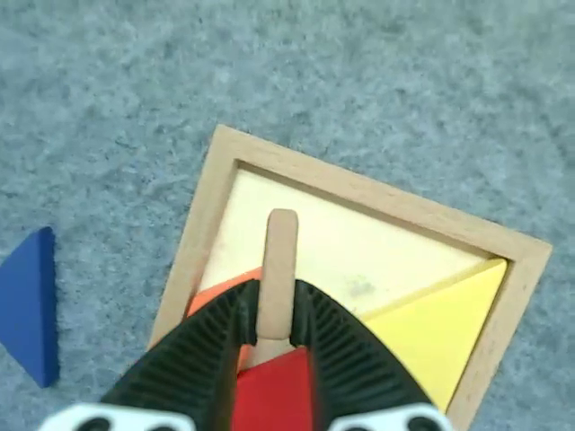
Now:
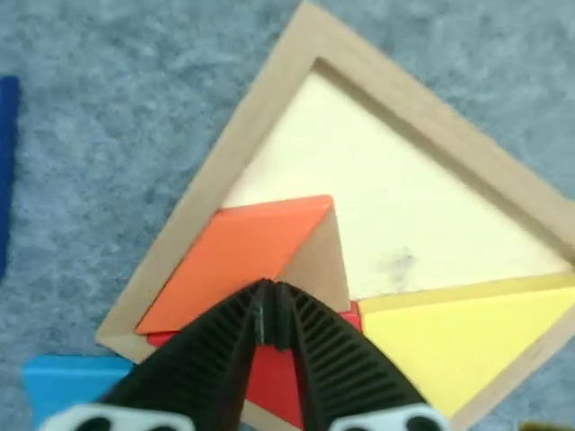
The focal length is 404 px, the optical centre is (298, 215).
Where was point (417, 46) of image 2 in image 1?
[305, 132]
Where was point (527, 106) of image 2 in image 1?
[402, 149]
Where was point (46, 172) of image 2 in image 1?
[77, 290]
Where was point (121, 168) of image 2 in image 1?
[126, 273]
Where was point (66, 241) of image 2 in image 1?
[97, 338]
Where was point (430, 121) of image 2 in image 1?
[325, 180]
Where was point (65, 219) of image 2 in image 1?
[94, 322]
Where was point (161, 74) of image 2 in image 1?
[140, 200]
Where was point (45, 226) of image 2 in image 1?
[81, 331]
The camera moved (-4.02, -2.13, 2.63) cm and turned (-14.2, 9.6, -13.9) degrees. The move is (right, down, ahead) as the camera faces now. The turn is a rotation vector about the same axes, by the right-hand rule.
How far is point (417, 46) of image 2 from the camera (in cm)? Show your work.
Same point in image 1: (305, 132)
Lens distortion: small
Without the rotation = (305, 132) rotated by (14.2, -9.6, 13.9) degrees = (270, 15)
Parallax in x = 270 - 417 = -147 px
Pixels from centre = 270 - 298 = -28 px
Depth = (focal length * move right - pixels from centre * move ahead) / parallax = (404 * (-4.02) - (-28) * 2.63) / (-147) = (-1624.08 - (-73.64)) / (-147) = -1550.44 / (-147) = 10.5 cm
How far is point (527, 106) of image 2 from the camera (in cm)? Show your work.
Same point in image 1: (402, 149)
Lens distortion: small
Without the rotation = (402, 149) rotated by (14.2, -9.6, 13.9) degrees = (362, 65)
Parallax in x = 362 - 527 = -165 px
Pixels from centre = 362 - 298 = 64 px
Depth = (focal length * move right - pixels from centre * move ahead) / parallax = (404 * (-4.02) - 64 * 2.63) / (-165) = (-1624.08 - 168.32) / (-165) = -1792.4 / (-165) = 10.9 cm
